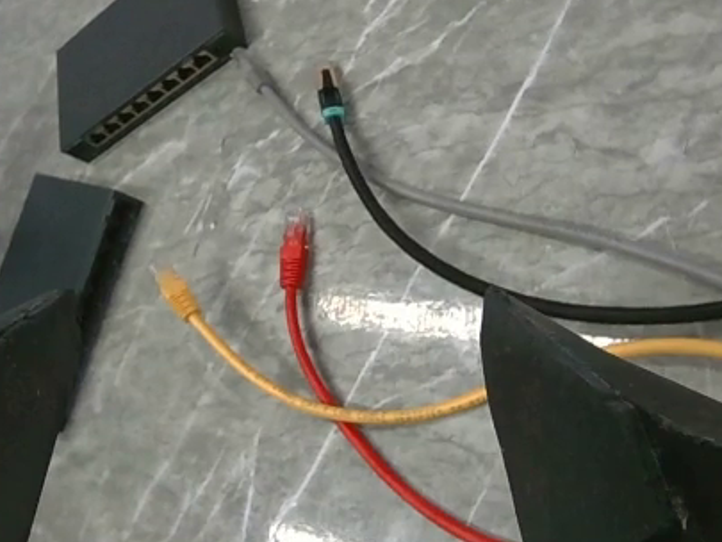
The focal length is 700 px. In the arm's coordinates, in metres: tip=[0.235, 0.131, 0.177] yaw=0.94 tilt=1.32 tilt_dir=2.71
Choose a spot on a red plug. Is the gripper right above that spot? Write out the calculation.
Red plug: pixel (296, 234)
Going straight down, the gripper lands at: (550, 397)
Gap right in the picture ≈ -0.118 m
Gap up in the picture ≈ 0.092 m
Picture right, in the arm's axes = (cos(yaw), sin(yaw)) = (cos(0.94), sin(0.94)) = (0.590, 0.808)
Picture up, in the arm's axes = (-sin(yaw), cos(yaw)) = (-0.808, 0.590)
Move = gap right · picture right + gap up · picture up = -0.118 · (0.590, 0.808) + 0.092 · (-0.808, 0.590) = (-0.144, -0.041) m
Target = tip + move = (0.235, 0.131) + (-0.144, -0.041) = (0.091, 0.090) m
Length of the move = √((-0.144)² + (-0.041)²) = 0.150 m
Lined up (within 0.02 m)? 0.150 ≥ 0.02, so no
